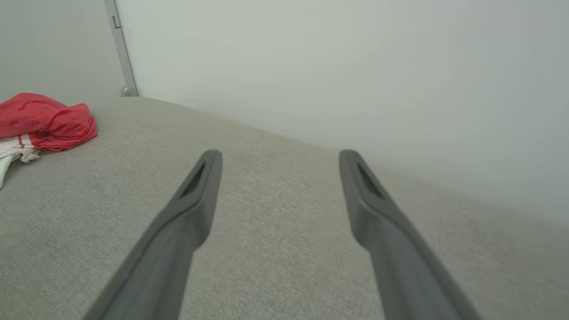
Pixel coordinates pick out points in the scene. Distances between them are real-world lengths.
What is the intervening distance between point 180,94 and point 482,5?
762 millimetres

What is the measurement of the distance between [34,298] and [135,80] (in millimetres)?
870

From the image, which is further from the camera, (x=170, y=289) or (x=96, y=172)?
(x=96, y=172)

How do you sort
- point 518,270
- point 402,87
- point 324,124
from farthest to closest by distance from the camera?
point 324,124 → point 402,87 → point 518,270

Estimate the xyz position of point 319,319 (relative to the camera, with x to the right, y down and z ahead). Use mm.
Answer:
(27, 126, 240)

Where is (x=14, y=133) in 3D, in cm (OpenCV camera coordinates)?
(-37.9, -3.6, 38.7)

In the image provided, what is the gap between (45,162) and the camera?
39.9 cm

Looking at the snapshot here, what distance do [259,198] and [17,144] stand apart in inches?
13.93

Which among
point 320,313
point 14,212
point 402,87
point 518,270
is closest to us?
point 320,313

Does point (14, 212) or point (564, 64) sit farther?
point (564, 64)

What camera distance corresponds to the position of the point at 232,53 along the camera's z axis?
700 millimetres

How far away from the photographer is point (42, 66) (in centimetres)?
72.6

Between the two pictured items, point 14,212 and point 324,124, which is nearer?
point 14,212

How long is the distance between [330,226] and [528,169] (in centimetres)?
41.0

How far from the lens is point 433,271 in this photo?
0.219 ft

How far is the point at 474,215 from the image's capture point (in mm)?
359

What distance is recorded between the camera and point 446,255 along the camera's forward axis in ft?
0.976

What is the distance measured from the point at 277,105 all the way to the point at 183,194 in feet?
2.083

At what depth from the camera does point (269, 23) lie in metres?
0.610

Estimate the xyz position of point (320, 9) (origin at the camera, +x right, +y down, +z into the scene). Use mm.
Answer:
(67, -288, 544)

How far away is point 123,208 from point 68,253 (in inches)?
2.64

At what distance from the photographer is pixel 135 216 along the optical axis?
12.56 inches

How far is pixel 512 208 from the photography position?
1.783 ft
